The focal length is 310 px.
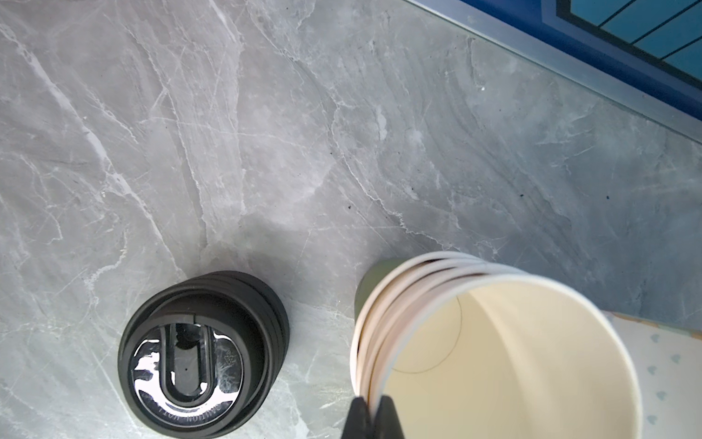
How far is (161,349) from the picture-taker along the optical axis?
178 millimetres

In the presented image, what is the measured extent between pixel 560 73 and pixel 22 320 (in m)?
0.459

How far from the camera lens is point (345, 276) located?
24.6 centimetres

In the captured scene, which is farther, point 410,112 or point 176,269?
point 410,112

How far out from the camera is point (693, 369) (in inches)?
4.17

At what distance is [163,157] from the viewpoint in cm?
23.6

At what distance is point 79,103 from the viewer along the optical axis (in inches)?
9.13

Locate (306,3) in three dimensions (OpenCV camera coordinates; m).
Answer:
(-0.033, -0.158, 0.257)

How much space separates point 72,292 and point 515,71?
38.1cm

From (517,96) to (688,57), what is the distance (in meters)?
0.164

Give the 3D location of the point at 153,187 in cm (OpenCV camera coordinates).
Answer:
(-13.8, -2.0, 23.4)

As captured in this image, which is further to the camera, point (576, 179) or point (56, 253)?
point (576, 179)

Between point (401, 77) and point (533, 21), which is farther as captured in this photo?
point (533, 21)

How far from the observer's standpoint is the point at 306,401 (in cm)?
23.6

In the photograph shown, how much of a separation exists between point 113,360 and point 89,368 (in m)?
0.015

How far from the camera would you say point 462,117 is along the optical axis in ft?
0.880

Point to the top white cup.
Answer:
[516,374]

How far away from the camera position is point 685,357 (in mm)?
109
